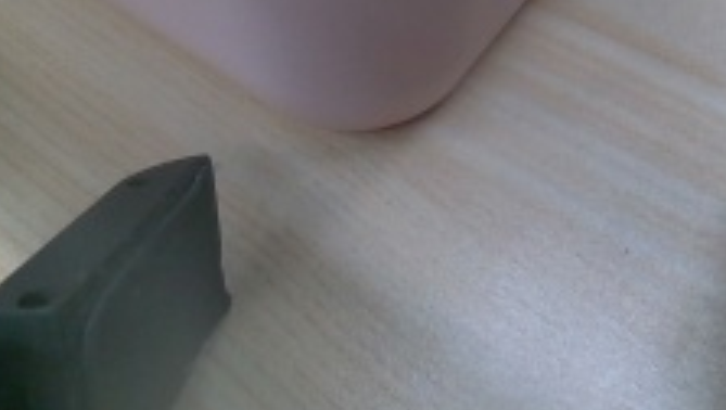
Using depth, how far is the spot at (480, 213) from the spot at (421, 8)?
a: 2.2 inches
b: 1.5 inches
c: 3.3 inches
b
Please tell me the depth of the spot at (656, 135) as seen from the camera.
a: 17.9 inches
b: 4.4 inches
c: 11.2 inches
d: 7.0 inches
b
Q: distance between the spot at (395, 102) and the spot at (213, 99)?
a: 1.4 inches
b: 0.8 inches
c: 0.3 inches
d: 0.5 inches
a
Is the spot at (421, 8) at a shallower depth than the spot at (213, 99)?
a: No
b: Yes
b
